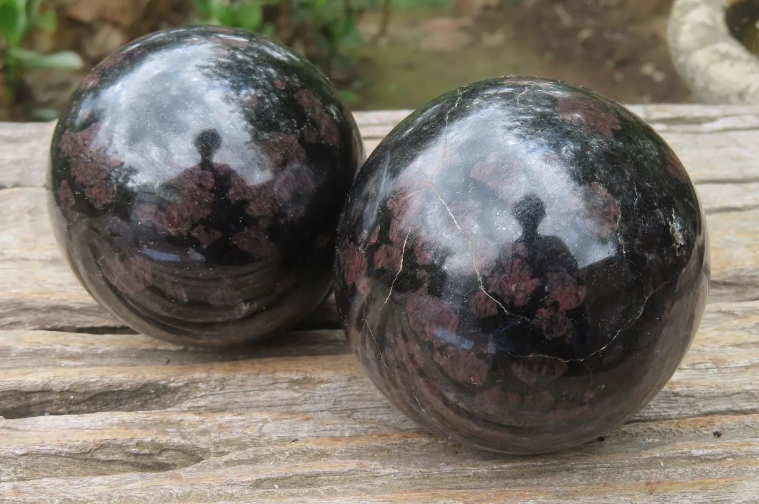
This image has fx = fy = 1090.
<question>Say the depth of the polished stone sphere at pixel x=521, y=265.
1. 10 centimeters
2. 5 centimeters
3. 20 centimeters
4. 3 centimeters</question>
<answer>3</answer>
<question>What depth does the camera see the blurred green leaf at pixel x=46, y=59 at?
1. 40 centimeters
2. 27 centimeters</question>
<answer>1</answer>
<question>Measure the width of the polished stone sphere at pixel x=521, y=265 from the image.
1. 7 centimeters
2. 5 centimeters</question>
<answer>1</answer>
